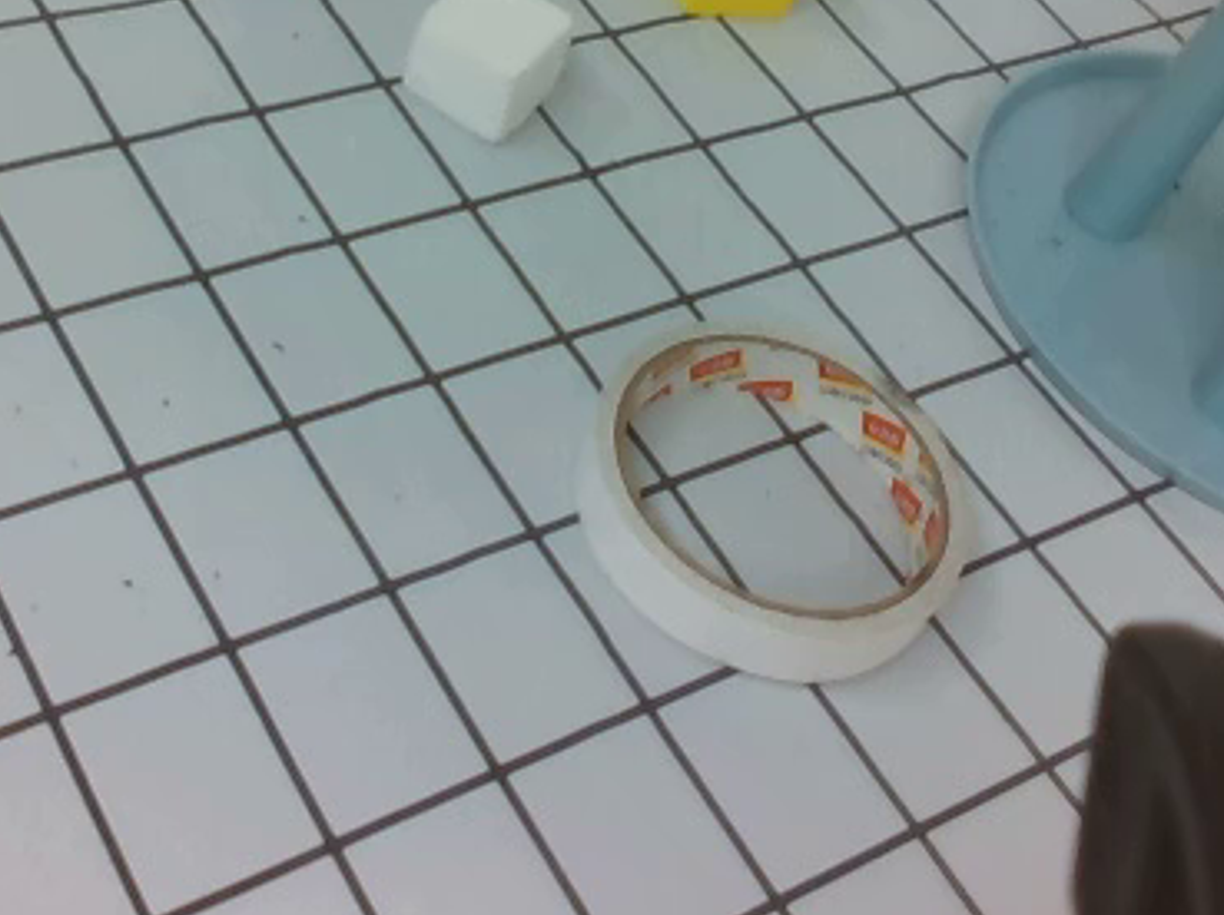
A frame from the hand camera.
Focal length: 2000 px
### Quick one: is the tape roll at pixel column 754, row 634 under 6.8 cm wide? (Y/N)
N

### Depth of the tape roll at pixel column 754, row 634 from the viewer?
I'd say 17.0 in.

